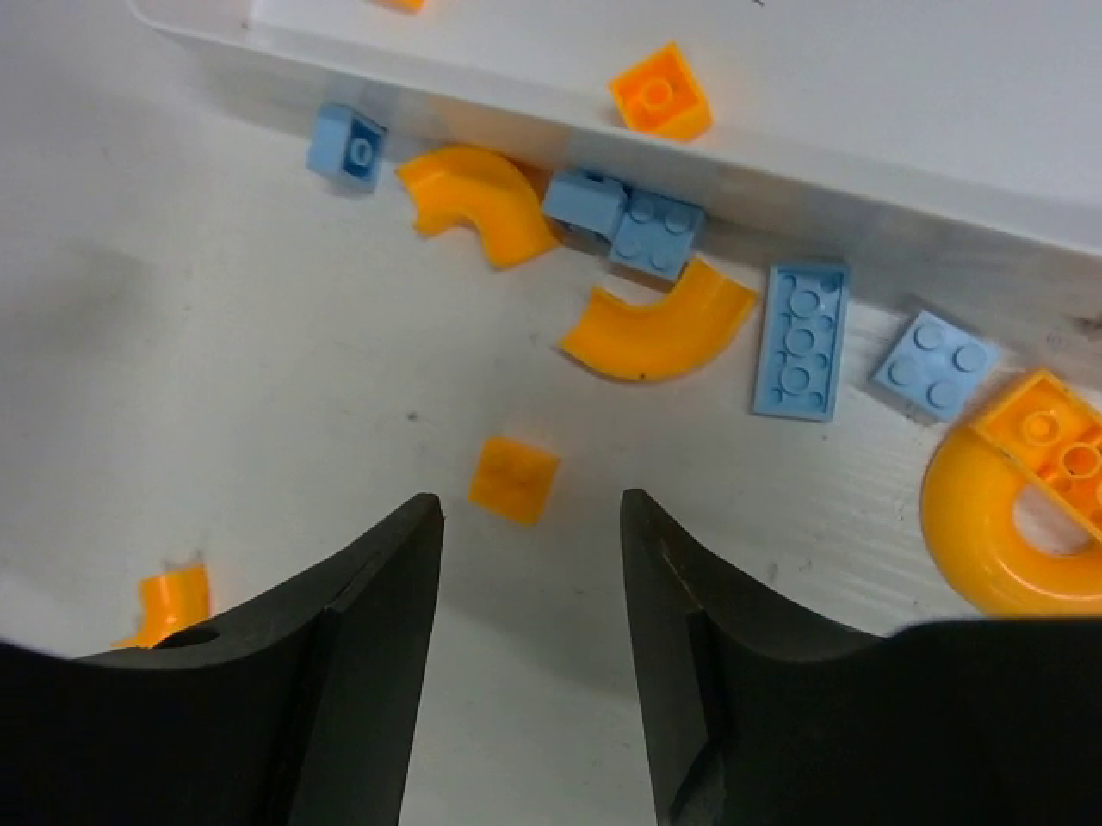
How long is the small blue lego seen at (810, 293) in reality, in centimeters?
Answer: 3.2 cm.
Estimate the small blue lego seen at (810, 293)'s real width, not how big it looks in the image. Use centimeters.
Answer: 1.5 cm.
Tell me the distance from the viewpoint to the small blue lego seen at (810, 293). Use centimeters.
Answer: 14.1 cm.
